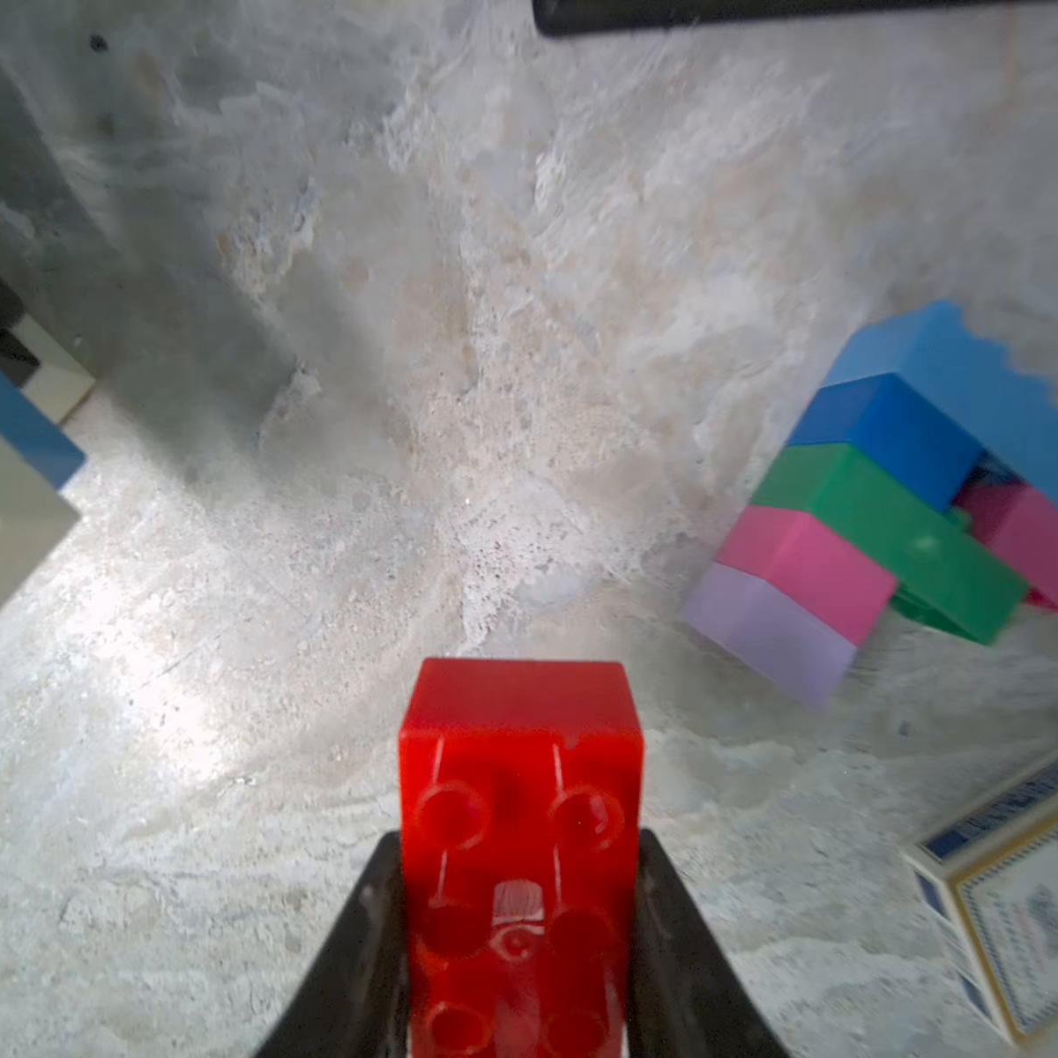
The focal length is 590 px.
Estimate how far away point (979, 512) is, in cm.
16.1
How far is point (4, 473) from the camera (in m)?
0.089
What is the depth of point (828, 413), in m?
0.166
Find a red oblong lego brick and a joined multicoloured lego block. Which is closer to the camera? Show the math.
Red oblong lego brick: pixel (523, 740), depth ~ 6.9 cm
Joined multicoloured lego block: pixel (853, 538), depth ~ 15.0 cm
Compare the depths: 6.9 < 15.0
Closer to the camera: red oblong lego brick
